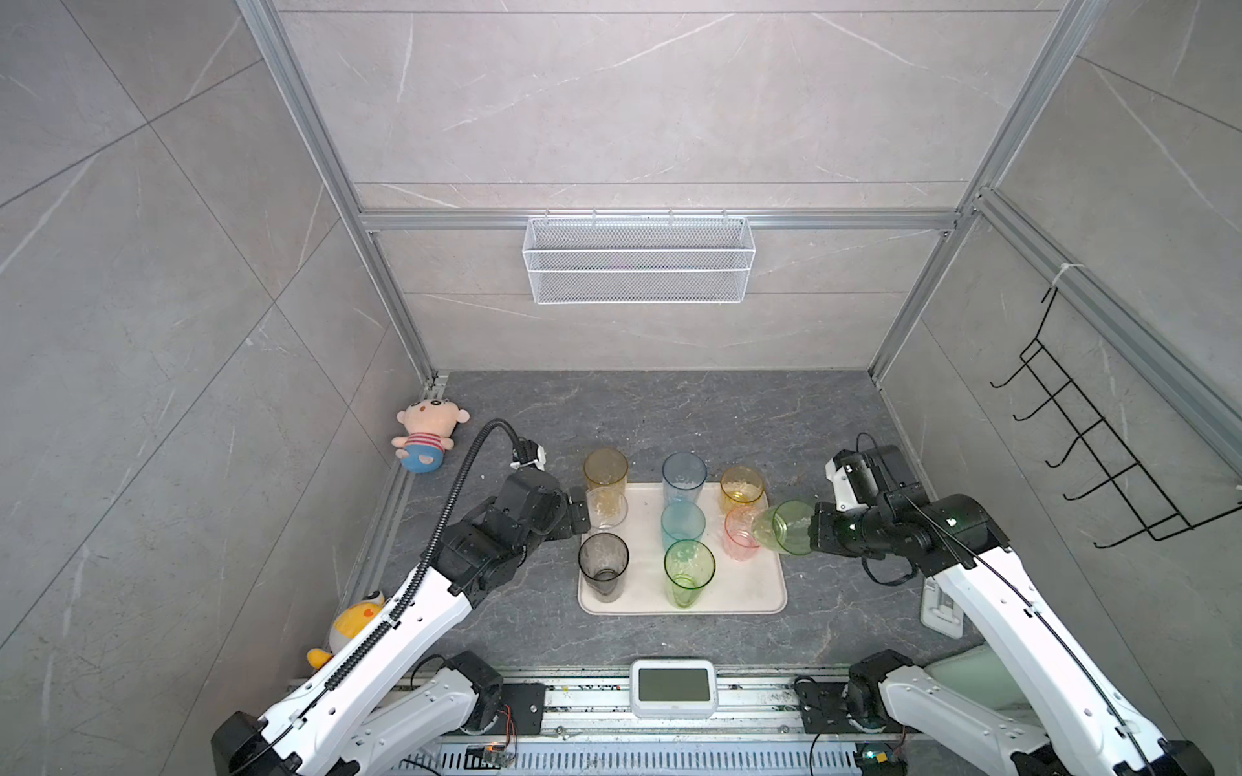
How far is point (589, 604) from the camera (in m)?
0.850
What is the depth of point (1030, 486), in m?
0.819
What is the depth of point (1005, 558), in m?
0.459
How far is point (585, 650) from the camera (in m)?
0.807
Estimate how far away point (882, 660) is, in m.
0.691
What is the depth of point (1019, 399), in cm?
84.9
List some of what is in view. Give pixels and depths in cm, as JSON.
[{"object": "blue glass", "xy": [684, 473], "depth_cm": 86.5}, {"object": "short yellow glass", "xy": [744, 485], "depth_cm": 95.6}, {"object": "tall green glass", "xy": [686, 568], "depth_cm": 76.7}, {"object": "teal glass", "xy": [679, 520], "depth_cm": 96.3}, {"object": "dark grey smoked glass", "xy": [602, 568], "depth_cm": 88.7}, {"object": "mint green box", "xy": [946, 665], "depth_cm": 75.8}]
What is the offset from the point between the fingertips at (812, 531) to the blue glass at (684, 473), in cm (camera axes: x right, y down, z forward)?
-18.7, -7.7, 12.2
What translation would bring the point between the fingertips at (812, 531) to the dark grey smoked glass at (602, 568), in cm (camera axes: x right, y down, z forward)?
-34.0, 10.6, 14.4
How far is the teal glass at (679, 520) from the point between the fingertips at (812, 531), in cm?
29.0
